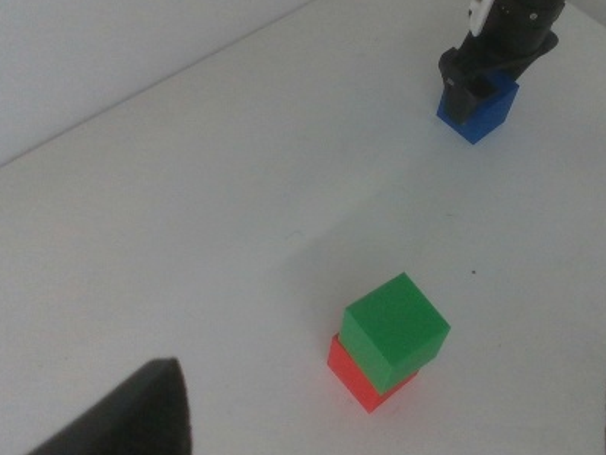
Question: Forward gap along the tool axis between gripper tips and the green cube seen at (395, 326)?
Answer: Looks like 28.4 centimetres.

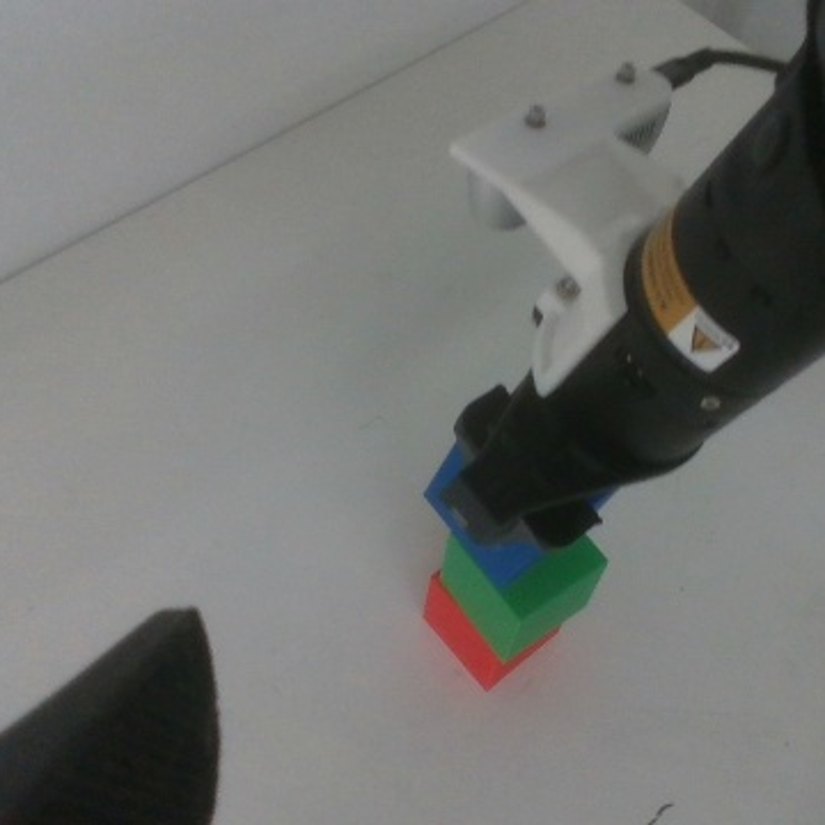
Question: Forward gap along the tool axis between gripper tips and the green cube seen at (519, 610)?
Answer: Looks like 27.1 centimetres.

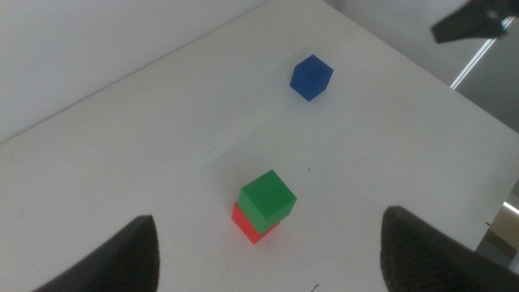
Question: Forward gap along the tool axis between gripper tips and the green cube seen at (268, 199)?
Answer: Looks like 28.6 centimetres.

